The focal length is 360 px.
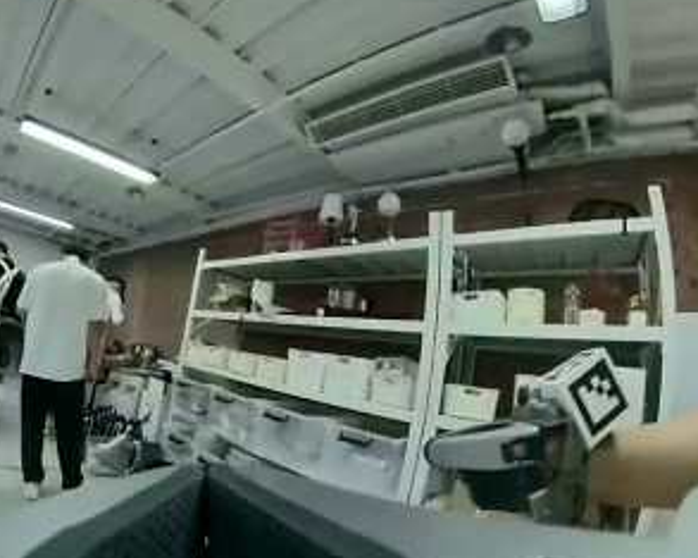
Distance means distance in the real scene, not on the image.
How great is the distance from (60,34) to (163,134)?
1.22 m

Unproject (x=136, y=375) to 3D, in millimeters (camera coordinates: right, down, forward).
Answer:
(-2091, 1001, 3100)

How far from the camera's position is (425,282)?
2418 millimetres

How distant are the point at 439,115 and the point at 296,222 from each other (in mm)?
1100

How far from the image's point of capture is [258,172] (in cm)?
334.9

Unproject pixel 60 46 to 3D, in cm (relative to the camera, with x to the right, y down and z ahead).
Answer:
(-169.1, -160.2, 158.7)

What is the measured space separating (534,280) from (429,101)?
112.8cm

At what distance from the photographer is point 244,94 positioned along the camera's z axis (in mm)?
2007

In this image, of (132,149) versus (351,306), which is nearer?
(351,306)

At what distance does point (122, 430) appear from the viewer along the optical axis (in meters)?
2.44

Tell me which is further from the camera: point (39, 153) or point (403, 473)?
point (39, 153)

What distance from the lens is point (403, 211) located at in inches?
107.15

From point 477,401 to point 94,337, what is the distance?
84.66 inches

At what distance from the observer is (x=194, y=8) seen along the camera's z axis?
155.5cm

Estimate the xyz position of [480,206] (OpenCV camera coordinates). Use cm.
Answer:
(86.3, -46.6, 244.9)

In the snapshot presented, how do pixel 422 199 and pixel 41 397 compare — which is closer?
pixel 41 397

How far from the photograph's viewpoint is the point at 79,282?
168.7 cm

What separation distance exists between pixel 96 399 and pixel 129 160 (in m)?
2.46

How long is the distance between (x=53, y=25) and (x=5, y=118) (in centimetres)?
146.9

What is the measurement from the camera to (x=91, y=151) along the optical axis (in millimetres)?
2209

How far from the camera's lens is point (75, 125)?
2401 mm
